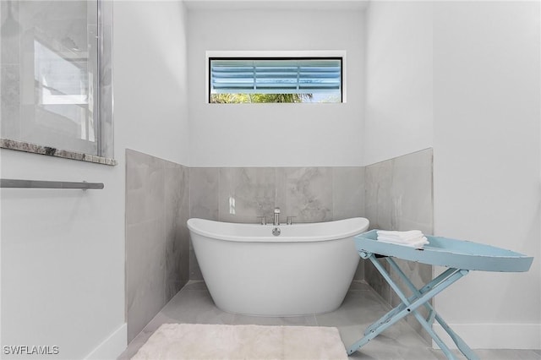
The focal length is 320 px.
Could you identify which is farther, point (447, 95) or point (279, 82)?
point (279, 82)

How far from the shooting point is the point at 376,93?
2836 millimetres

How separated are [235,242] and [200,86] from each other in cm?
178

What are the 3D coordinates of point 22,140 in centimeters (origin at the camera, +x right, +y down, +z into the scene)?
(-89, -14, 114)

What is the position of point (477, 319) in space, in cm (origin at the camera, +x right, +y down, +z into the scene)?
(120, 81, 184)

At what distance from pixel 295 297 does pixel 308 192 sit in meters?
1.21

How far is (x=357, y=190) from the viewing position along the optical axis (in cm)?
319

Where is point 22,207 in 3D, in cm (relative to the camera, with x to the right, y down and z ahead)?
(-85, 9, 109)

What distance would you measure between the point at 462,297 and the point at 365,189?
1467 millimetres

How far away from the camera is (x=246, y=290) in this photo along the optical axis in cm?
220

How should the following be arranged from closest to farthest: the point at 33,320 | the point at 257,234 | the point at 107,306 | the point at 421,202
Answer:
the point at 33,320 < the point at 107,306 < the point at 421,202 < the point at 257,234

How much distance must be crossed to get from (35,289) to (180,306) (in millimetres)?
1427

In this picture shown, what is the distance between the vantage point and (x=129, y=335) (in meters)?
1.84

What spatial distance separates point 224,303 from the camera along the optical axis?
2318 millimetres

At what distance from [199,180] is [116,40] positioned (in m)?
1.64

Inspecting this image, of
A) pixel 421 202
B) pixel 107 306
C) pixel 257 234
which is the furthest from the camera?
pixel 257 234

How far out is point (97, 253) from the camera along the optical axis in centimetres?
154

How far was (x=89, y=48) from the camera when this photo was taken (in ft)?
5.16

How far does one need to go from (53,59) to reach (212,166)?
194cm

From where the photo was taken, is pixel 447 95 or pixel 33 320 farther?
pixel 447 95

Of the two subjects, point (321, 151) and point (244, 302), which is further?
point (321, 151)

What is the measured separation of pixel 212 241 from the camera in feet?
7.22

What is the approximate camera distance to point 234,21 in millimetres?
3182
